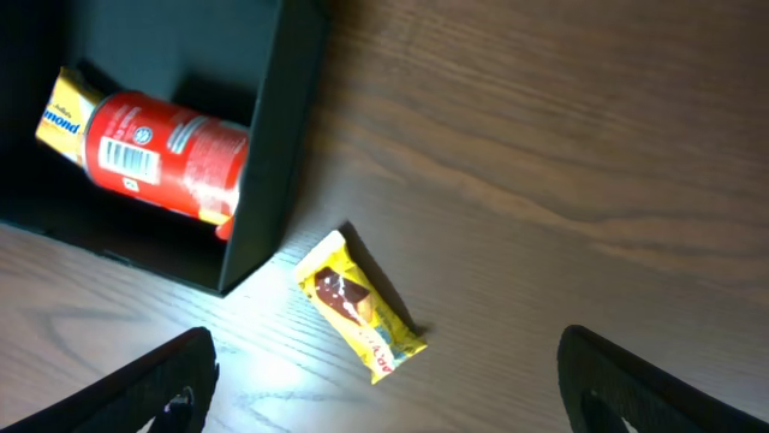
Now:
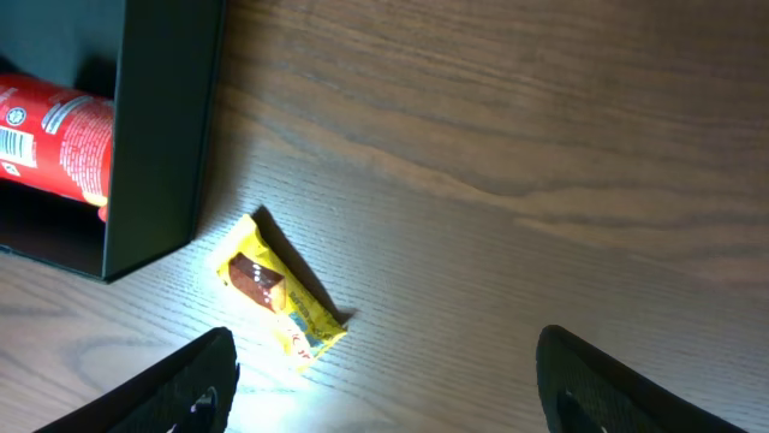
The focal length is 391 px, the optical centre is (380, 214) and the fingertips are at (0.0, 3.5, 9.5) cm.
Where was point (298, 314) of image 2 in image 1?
[383, 327]
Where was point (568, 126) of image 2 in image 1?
[648, 160]
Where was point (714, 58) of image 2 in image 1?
out of view
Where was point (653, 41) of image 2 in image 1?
[732, 85]
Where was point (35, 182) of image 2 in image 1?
[151, 197]
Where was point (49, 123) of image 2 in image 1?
[175, 143]
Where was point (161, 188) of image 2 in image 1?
[266, 205]
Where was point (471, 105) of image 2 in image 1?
[557, 136]
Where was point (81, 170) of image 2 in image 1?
[204, 189]
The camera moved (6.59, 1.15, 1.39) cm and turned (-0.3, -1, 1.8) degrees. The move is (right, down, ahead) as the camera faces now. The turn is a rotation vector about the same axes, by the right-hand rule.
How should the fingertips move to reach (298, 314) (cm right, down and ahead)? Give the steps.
Same point in image 1: (383, 327)
Lens distortion: small
Corrected for the turn = (383, 327) rotated by (0.3, 1, -1.8) degrees = (393, 325)
Disparity in x = 393 − 298 = 95 px
Pixels from centre = 393 − 380 = 13 px
Depth = (focal length × move right − pixels from centre × move ahead) ÷ disparity = (391 × 6.59 − 13 × 1.39) ÷ 95 = (2576.69 − 18.07) ÷ 95 = 2558.62 ÷ 95 = 26.9 cm
Right of the camera = (x − centre x) × depth ÷ focal length = (298 − 380) × 26.9 ÷ 391 = -5.6 cm
Down from the camera = (y − centre y) × depth ÷ focal length = (314 − 214) × 26.9 ÷ 391 = 6.9 cm
From the fingertips = (right, down, depth) − fingertips = (-5.6, 6.9, 26.9) − (0.0, 3.5, 9.5) = (-5.6, 3.4, 17.4) cm
Would closing now pinch that exact spot? no
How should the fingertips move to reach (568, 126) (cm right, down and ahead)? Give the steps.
Same point in image 1: (648, 160)
Lens distortion: small
Corrected for the turn = (648, 160) rotated by (0.3, 1, -1.8) degrees = (656, 149)
Disparity in x = 656 − 568 = 88 px
Pixels from centre = 656 − 380 = 276 px
Depth = (focal length × move right − pixels from centre × move ahead) ÷ disparity = (391 × 6.59 − 276 × 1.39) ÷ 88 = (2576.69 − 383.64) ÷ 88 = 2193.05 ÷ 88 = 24.9 cm
Right of the camera = (x − centre x) × depth ÷ focal length = (568 − 380) × 24.9 ÷ 391 = 12.0 cm
Down from the camera = (y − centre y) × depth ÷ focal length = (126 − 214) × 24.9 ÷ 391 = -5.6 cm
From the fingertips = (right, down, depth) − fingertips = (12.0, -5.6, 24.9) − (0.0, 3.5, 9.5) = (12.0, -9.1, 15.4) cm
Would closing now pinch that exact spot? no
